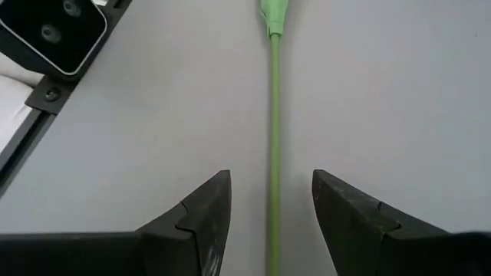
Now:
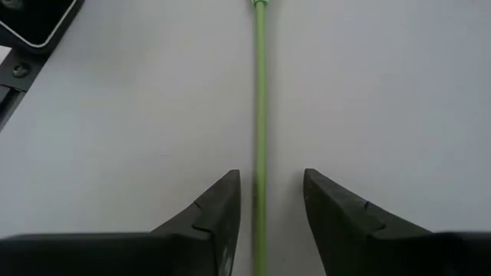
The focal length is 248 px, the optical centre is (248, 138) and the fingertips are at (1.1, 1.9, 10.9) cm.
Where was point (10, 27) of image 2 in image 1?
[47, 57]
